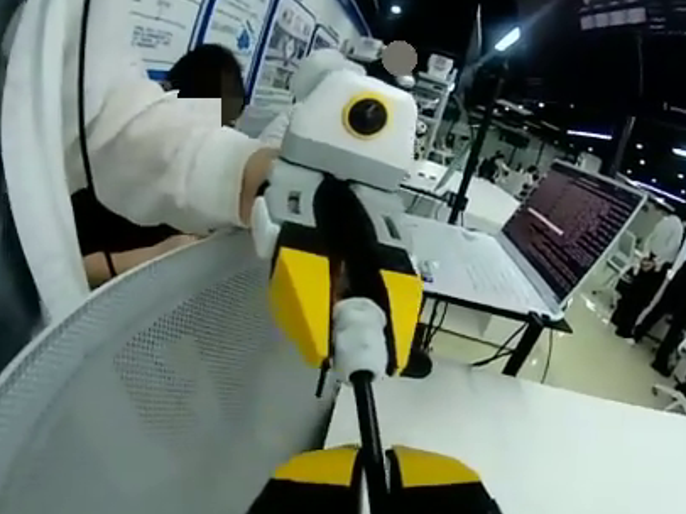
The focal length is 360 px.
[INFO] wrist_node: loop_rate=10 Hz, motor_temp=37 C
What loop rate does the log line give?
The log line gives a loop rate of 10 Hz.
How far apart are point (553, 415) and the point @ (352, 339) in real space, point to point in cm? A rough figure will do.
56 centimetres
What depth does the camera see the point @ (352, 339) at in cm? A rough figure will do.
12 centimetres
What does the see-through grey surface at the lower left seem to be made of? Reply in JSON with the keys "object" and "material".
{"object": "grey see-through surface", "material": "mesh"}
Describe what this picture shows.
A white, yellow and black robotic device is in a busy indoor workspace, with a person in a white top beside it, a grey mesh surface on the left, and white tables and an open laptop on the right.
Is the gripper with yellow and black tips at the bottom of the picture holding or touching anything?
A thin black rod or cable runs between its tips, but it isn't clear whether they are gripping it.
I'm trying to tell which is farther from the camera, point (502, 144) or point (144, 506).
point (502, 144)
